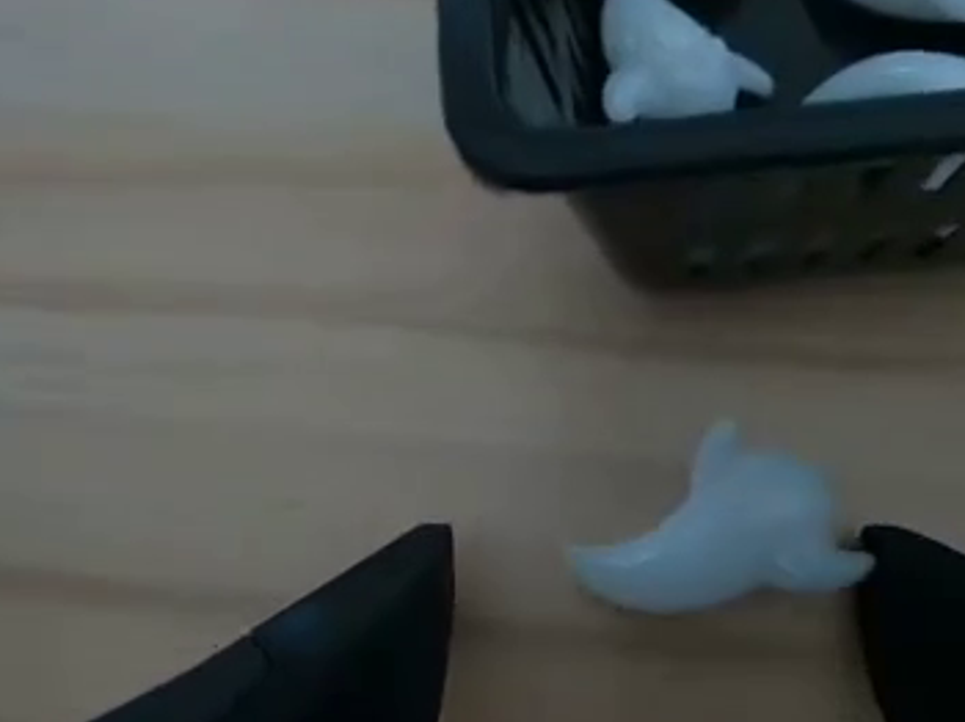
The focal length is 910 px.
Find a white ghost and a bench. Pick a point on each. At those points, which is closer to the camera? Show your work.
White ghost: pixel (715, 530), depth ≈ 10.8 cm
Bench: pixel (48, 312), depth ≈ 13.0 cm
Depths: 10.8 < 13.0
Closer to the camera: white ghost
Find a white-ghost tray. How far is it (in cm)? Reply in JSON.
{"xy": [516, 67], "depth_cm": 7.9}
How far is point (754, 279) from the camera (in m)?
0.119
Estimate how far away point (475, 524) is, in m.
0.115
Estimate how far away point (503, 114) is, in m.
0.071
